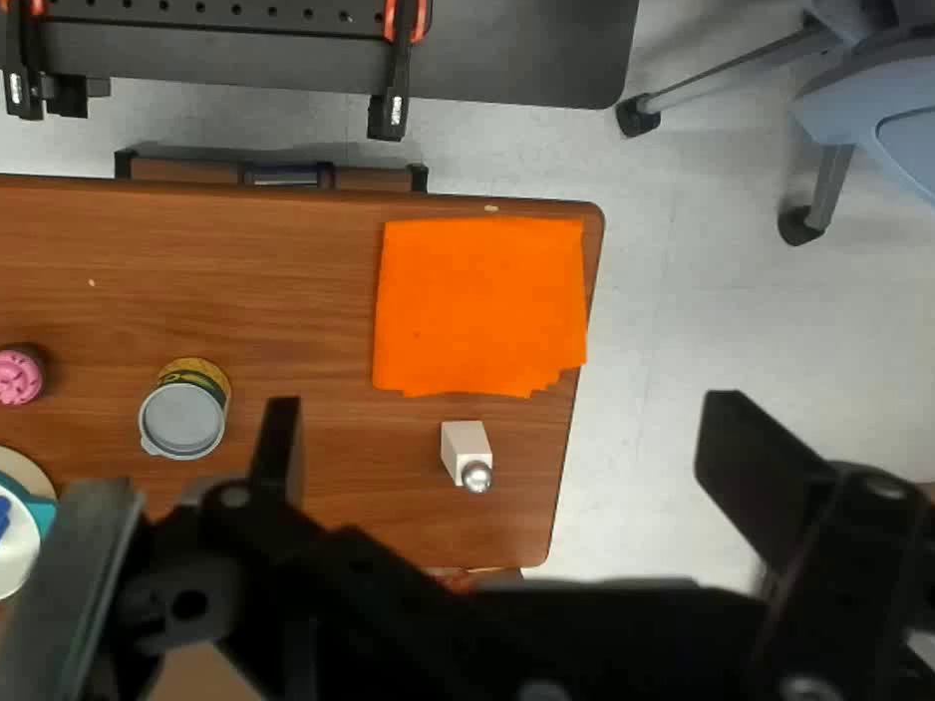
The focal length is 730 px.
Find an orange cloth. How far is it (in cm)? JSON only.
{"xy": [480, 288], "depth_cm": 59.6}
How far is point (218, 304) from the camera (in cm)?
59.3
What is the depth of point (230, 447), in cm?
63.8
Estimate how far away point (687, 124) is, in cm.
131.0
